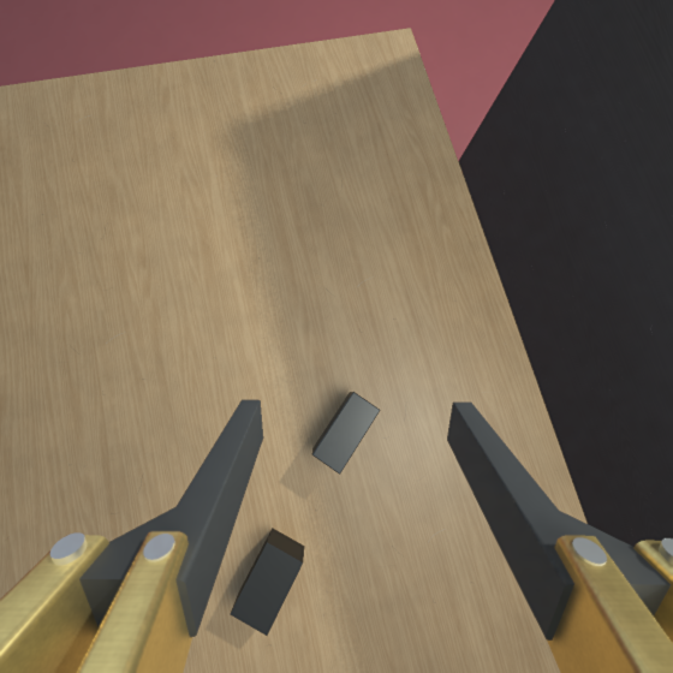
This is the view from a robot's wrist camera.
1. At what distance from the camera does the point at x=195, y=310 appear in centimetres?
Roughly 40.5 centimetres
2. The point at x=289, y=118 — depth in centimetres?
Roughly 46.4 centimetres
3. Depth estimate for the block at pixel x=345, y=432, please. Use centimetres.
Roughly 34.3 centimetres
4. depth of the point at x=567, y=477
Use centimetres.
Roughly 39.4 centimetres
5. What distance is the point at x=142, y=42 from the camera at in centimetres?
Roughly 119.4 centimetres
